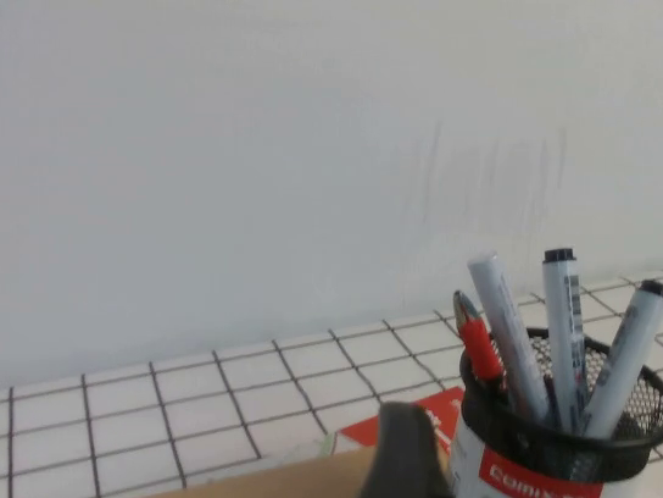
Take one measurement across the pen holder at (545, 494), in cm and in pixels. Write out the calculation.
Real size ≈ 7.4 cm
Edges: (450, 466), (636, 480)
Size in pixels = √((636 - 450)² + (480 - 466)²) = 187 px
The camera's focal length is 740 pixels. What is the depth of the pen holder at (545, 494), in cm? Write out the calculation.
Distance = focal length × real size / size in pixels = 740 × 7.4 / 187 = 29.3 cm
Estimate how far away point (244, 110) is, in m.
0.495
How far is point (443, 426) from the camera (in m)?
0.459
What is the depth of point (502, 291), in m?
0.333
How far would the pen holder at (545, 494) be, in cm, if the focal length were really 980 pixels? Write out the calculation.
Distance = focal length × real size / size in pixels = 980 × 7.4 / 187 = 38.8 cm
